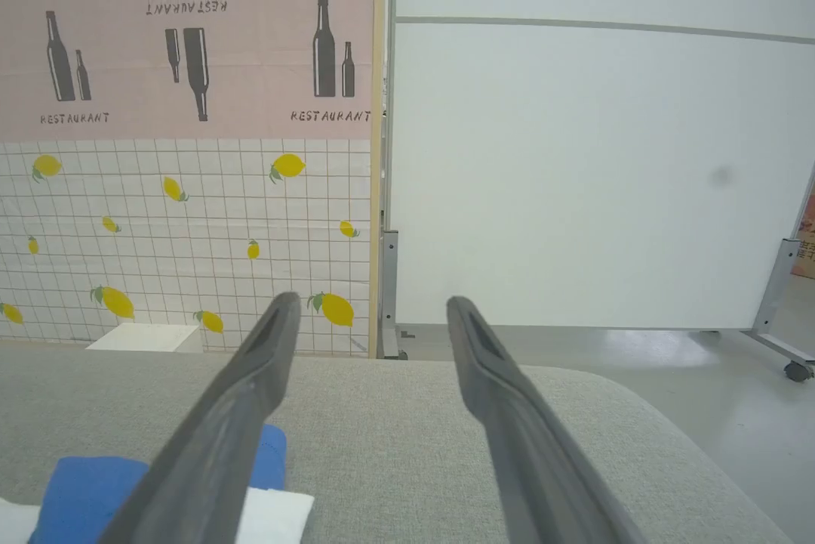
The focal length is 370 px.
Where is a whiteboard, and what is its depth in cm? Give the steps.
Location: (606, 148)
Endpoints: (611, 327), (618, 30)
Size in pixels = sqrt((618 - 611)^2 + (327 - 30)^2) = 297 px
Real size ≈ 80.9 cm
Depth = focal length * real size / size in pixels = 370 * 80.9 / 297 = 100.8 cm
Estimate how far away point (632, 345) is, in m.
1.156
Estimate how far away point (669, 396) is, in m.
0.953
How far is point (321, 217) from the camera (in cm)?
88.7
